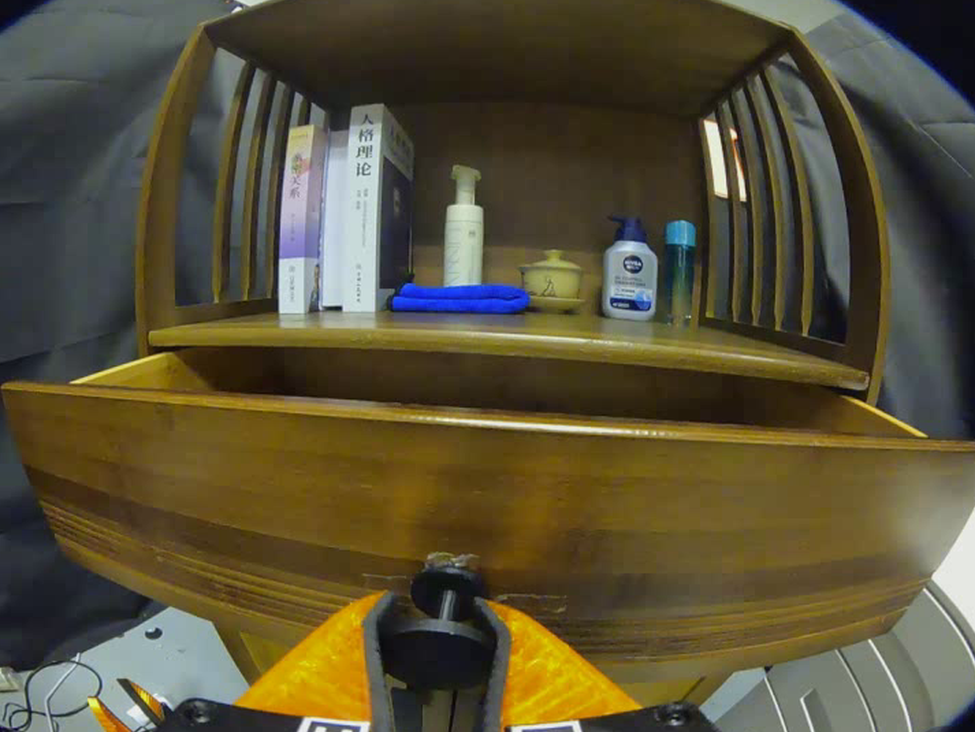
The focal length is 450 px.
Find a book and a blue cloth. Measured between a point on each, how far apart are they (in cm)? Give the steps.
Book: pixel (379, 147), depth ≈ 36.6 cm
Blue cloth: pixel (488, 297), depth ≈ 42.9 cm
Gap in the image plane ≈ 20.9 cm
Depth gap = 42.9 - 36.6 = 6.3 cm
Total distance = √(gap in the image plane² + depth gap²) = √(20.9² + 6.3²) = 21.8 cm
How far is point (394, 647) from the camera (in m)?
0.112
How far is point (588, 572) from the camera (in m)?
0.137
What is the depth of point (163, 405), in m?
0.139
